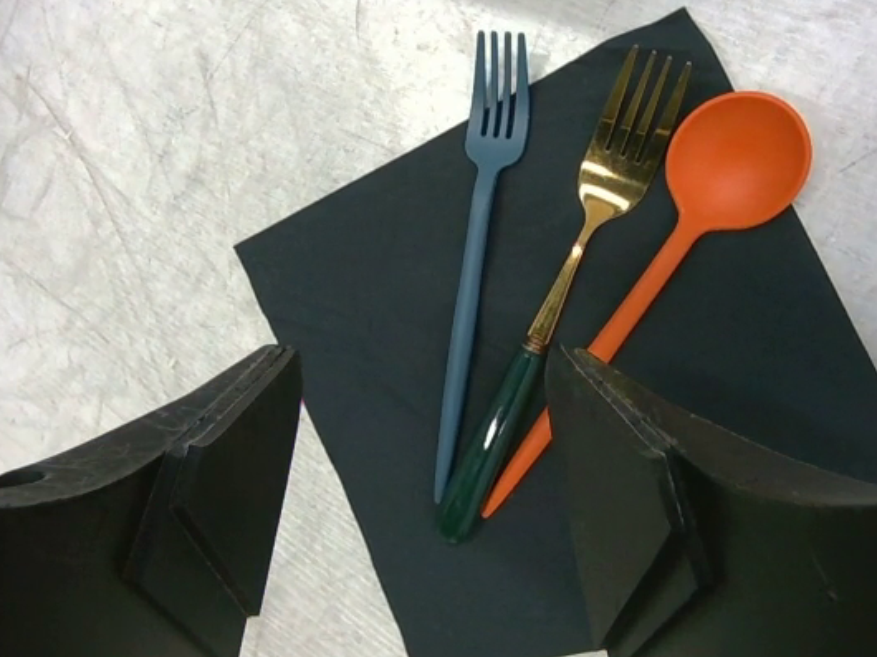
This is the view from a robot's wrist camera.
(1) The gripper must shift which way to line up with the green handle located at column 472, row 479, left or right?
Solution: right
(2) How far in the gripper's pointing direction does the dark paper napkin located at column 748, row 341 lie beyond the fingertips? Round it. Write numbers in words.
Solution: four centimetres
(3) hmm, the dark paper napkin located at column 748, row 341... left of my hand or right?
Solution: right
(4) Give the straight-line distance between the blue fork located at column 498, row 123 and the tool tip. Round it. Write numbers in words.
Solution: twelve centimetres
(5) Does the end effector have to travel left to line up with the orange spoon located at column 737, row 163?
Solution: no
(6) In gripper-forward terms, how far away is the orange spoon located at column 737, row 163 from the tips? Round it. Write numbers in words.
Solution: eight centimetres
